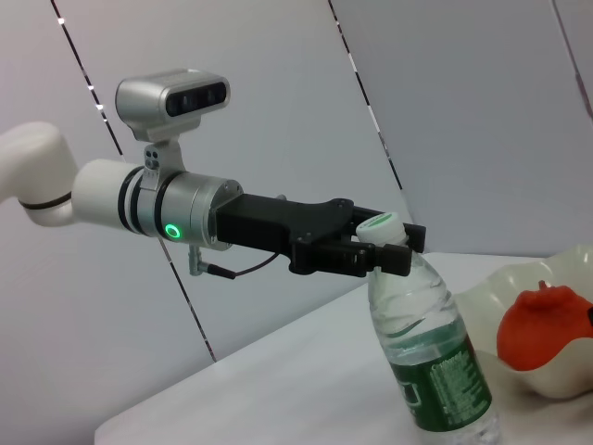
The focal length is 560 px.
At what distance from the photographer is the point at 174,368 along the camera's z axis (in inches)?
34.18

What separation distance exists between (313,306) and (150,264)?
0.27 meters

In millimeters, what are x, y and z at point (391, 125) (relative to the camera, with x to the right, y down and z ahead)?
(144, -160, 915)

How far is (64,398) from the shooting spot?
0.82m

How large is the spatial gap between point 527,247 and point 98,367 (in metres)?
0.63

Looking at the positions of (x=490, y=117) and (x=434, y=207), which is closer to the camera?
(x=490, y=117)

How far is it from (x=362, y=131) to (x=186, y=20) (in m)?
0.33

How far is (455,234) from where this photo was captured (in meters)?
0.88

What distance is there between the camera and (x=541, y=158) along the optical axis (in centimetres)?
66.6

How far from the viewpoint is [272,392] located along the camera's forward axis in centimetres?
66.1

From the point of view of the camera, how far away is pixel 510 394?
0.46 metres

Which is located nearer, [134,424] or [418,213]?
[134,424]

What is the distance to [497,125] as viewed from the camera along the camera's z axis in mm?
707

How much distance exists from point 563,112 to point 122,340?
0.67 metres

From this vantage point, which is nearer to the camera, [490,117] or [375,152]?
[490,117]

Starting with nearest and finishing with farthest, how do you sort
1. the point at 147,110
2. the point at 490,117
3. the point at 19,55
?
the point at 147,110 → the point at 490,117 → the point at 19,55

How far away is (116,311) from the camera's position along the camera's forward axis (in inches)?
33.33

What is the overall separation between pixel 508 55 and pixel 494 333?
32.5 cm

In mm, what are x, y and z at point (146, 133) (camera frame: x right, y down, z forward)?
(-113, -66, 409)

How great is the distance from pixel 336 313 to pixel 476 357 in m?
0.45

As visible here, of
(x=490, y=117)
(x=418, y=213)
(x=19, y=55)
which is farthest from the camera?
(x=418, y=213)

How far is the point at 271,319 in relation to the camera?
91.1cm

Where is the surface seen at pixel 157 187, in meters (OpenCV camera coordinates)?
(-0.111, -0.028, 0.430)
